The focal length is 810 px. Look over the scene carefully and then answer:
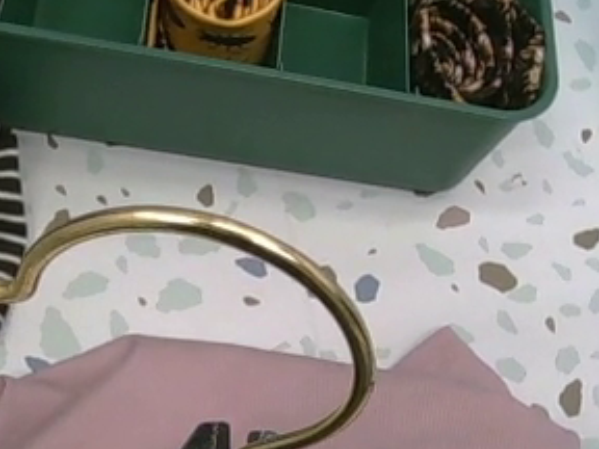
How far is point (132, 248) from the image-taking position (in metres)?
0.379

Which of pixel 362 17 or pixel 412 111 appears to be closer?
pixel 412 111

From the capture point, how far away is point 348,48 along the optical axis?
459 mm

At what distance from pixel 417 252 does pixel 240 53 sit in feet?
0.427

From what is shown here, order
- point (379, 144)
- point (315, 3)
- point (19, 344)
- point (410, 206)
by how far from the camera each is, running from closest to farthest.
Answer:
point (19, 344) < point (379, 144) < point (410, 206) < point (315, 3)

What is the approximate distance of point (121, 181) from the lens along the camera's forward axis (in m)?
0.394

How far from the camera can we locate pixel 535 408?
0.384 m

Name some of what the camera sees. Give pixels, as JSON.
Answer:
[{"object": "gold hook", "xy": [267, 244]}]

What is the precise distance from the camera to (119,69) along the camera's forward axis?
0.341 metres

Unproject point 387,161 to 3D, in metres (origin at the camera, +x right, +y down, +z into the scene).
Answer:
(0.042, -0.030, 0.397)

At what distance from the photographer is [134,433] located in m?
0.317

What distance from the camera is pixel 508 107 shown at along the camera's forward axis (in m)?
0.384

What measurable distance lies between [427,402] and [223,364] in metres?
0.090

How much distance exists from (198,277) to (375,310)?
0.283 ft

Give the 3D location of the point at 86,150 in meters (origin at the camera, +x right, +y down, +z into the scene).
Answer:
(-0.103, -0.035, 0.398)

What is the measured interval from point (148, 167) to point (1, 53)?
0.093 meters

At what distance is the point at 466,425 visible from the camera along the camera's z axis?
34.3cm

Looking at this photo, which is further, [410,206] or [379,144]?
[410,206]
